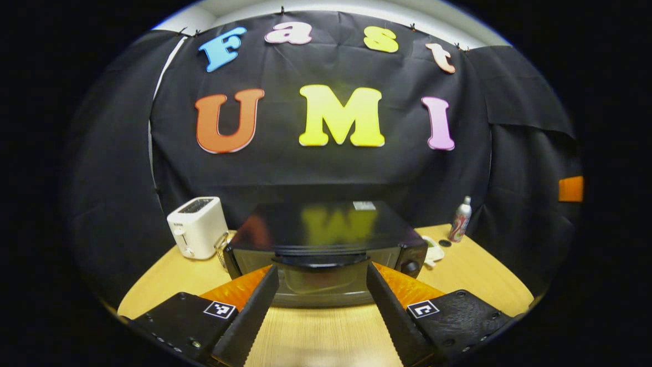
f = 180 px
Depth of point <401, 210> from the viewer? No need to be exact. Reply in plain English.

The distance from the camera to point <401, 210> is 0.72 metres.

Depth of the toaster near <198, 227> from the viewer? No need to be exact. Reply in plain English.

The distance from the camera to the toaster near <198, 227> is 0.37 metres.

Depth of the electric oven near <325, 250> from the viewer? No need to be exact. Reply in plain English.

The distance from the camera to the electric oven near <325, 250> is 0.23 metres.

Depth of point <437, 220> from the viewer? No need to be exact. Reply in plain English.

The distance from the camera to point <437, 220> is 0.76 metres.

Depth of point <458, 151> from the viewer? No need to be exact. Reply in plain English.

The distance from the camera to point <458, 151> is 0.70 metres.

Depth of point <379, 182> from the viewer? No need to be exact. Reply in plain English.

The distance from the camera to point <379, 182> is 0.69 metres.

